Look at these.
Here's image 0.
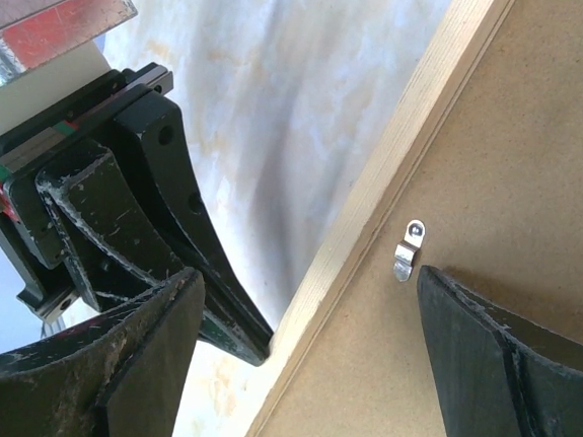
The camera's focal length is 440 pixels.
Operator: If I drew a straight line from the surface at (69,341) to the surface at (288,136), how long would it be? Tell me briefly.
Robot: The distance is about 16.3 cm.
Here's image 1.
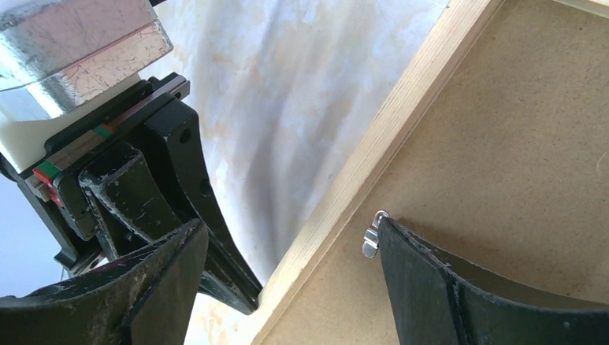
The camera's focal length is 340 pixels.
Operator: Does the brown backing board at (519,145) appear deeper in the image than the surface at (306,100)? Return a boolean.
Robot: false
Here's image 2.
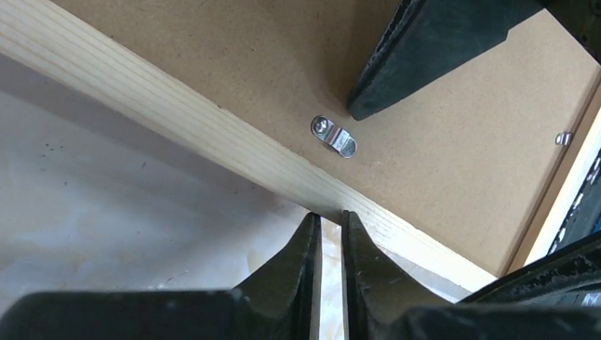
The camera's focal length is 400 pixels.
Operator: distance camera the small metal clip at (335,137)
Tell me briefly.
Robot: Close to 14.8 cm.
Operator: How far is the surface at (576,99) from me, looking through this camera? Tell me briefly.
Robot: 25.5 cm from the camera.
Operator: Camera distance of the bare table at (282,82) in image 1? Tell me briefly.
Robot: Around 22.3 cm.
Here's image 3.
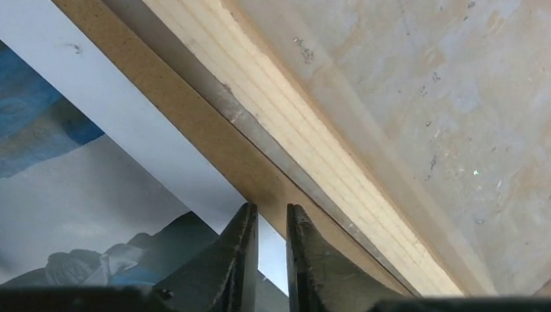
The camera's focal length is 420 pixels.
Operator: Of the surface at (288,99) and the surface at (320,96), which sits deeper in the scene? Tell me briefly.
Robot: Farther: the surface at (320,96)
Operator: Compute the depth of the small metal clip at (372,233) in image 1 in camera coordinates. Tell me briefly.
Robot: I'd estimate 16.0 cm.
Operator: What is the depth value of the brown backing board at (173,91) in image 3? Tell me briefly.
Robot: That's 12.3 cm.
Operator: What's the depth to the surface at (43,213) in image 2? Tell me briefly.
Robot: The depth is 11.5 cm.
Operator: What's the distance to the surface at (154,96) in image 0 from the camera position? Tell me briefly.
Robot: Around 16.1 cm.
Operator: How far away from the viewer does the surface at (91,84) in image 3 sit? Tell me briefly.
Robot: Maybe 11.4 cm.
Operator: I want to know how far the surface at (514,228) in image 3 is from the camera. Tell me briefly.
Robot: Close to 22.2 cm.
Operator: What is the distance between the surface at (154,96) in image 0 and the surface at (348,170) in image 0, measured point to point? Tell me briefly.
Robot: My estimate is 8.5 cm.
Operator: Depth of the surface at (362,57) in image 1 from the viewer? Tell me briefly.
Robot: The depth is 18.0 cm.
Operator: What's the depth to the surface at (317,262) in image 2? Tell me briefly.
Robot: That's 12.0 cm.
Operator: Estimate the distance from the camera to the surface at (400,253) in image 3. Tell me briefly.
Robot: The surface at (400,253) in image 3 sits about 16.3 cm away.
